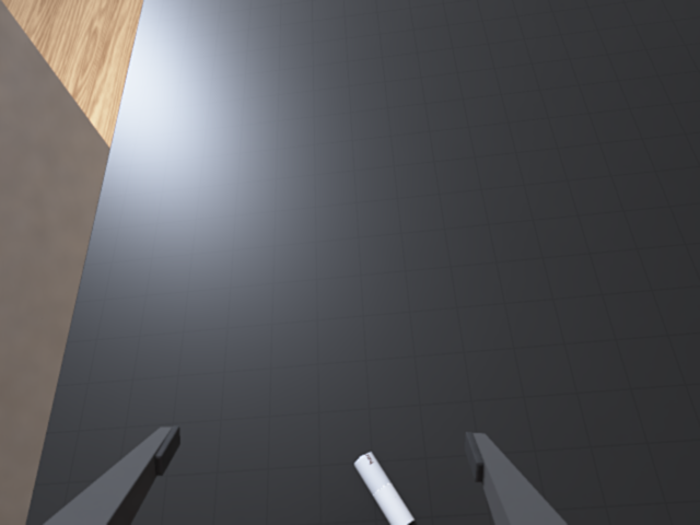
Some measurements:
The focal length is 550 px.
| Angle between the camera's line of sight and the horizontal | 60 deg |
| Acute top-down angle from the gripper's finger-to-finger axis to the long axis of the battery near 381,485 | 56 deg |
